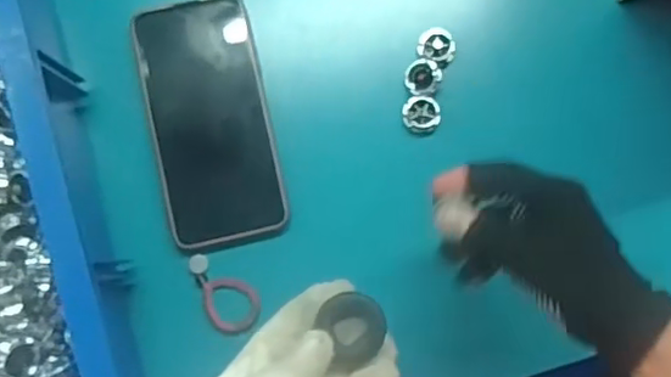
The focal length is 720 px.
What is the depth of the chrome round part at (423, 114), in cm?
50.2
